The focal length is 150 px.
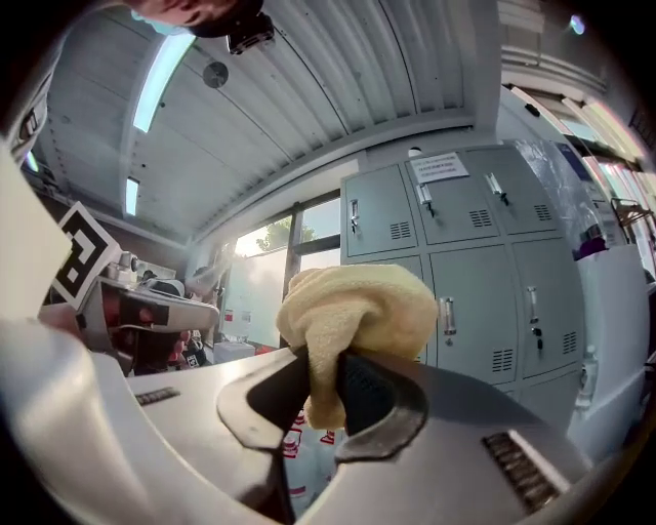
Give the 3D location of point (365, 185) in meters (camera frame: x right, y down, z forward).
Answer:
(0.170, -0.367, 0.651)

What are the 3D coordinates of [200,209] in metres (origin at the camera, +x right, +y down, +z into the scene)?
(-2.397, -1.049, 2.332)

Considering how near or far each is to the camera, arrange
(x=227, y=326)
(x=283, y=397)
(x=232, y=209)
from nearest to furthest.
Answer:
(x=283, y=397), (x=227, y=326), (x=232, y=209)

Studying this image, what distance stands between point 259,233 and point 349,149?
176.3 cm

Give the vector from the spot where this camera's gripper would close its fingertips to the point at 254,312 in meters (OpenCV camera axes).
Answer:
(-0.969, 0.568, 1.797)

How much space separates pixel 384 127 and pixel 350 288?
1.751 meters

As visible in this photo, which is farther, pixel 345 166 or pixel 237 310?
pixel 345 166

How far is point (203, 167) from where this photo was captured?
59.76 inches

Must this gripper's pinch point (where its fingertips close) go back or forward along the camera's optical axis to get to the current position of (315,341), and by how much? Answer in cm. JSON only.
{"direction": "back", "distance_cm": 2.0}

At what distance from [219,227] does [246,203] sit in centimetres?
101.3

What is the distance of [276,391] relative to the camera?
0.061m

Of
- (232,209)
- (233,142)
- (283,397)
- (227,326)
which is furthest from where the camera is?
(232,209)

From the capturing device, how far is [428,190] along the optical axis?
19.63 inches

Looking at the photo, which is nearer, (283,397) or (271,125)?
(283,397)

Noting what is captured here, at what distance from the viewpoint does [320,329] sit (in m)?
0.086

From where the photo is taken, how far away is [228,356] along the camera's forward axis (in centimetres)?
101.9

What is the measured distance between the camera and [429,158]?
1.719 feet

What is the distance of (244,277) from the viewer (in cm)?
222.5

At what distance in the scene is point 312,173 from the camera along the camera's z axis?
61.68 inches

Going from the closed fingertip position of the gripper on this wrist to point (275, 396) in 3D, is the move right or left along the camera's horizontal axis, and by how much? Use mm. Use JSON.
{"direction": "left", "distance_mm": 19}

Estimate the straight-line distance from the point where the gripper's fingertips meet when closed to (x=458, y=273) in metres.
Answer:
0.488

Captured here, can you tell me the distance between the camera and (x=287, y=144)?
1.407 m

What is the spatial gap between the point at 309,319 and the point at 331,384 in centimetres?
5.1

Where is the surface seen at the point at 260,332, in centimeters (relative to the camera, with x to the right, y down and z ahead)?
(-83.7, 83.7, 175.5)

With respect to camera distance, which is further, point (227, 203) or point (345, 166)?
point (227, 203)

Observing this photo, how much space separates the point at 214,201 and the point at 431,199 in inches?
117.61

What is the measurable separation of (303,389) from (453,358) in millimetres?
476
